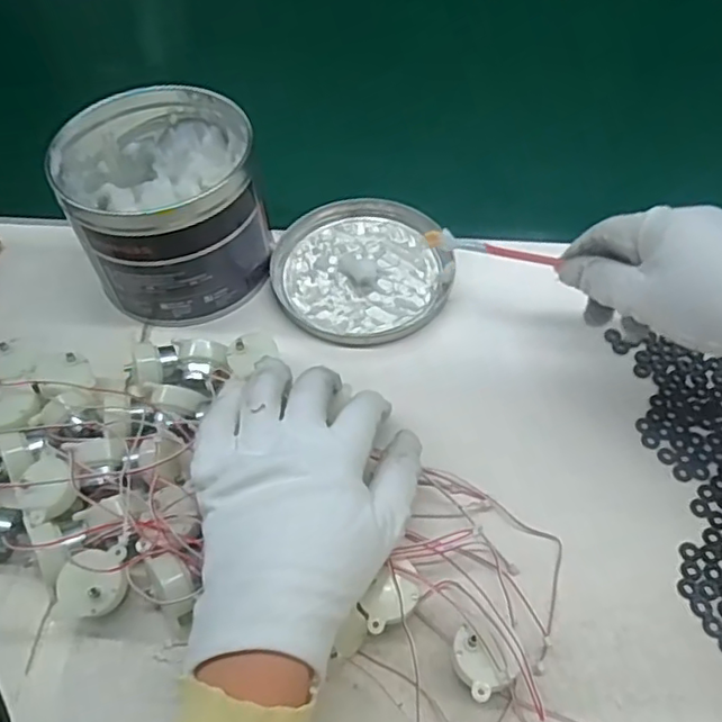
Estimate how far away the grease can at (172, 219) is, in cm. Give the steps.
Endpoints: (158, 85), (158, 325)
True size ≈ 16.6 cm
Apparent size = 325 - 85 = 240 px
Focal length ≈ 660 px
Depth = focal length * true size / apparent size = 660 * 16.6 / 240 = 45.7 cm
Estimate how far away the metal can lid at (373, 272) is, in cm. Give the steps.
Endpoints: (269, 272), (455, 272)
True size ≈ 13.6 cm
Apparent size = 455 - 269 = 186 px
Depth = focal length * true size / apparent size = 660 * 13.6 / 186 = 48.3 cm
